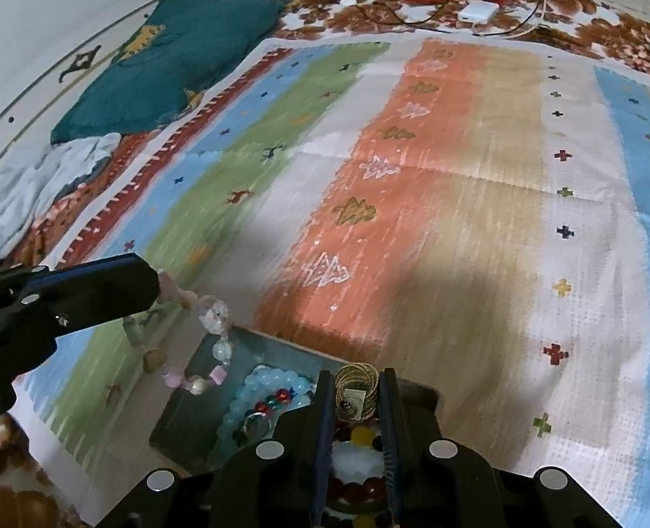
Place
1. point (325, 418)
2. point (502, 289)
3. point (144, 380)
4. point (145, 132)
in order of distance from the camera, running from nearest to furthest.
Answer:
point (325, 418)
point (502, 289)
point (144, 380)
point (145, 132)

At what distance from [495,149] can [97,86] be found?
0.850m

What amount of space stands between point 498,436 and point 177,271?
319mm

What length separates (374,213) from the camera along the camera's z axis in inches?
12.72

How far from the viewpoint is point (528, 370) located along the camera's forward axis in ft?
0.660

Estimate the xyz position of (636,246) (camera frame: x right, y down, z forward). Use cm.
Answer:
(27.0, -2.4, 22.5)

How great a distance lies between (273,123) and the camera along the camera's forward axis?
48.4cm

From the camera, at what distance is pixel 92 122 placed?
2.057 ft

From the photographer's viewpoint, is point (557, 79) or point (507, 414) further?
point (557, 79)

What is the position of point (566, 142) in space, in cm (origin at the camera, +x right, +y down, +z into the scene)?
(27.2, -14.9, 32.7)

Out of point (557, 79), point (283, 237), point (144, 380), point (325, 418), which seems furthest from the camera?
point (557, 79)

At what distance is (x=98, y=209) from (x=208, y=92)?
33.5 centimetres

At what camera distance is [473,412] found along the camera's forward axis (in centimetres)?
19.6

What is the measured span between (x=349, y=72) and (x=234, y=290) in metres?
0.430

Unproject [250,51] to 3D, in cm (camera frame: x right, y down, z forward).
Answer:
(-18.7, -50.4, 72.9)

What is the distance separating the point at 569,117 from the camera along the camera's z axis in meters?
0.356

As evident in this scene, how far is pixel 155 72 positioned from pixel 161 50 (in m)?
0.120

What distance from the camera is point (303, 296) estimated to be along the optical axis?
0.936 feet

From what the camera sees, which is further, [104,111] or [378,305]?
[104,111]

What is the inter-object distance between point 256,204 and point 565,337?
315 mm

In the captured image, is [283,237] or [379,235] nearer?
[379,235]

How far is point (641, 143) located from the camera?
0.301 metres

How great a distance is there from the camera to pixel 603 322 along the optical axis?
202 millimetres
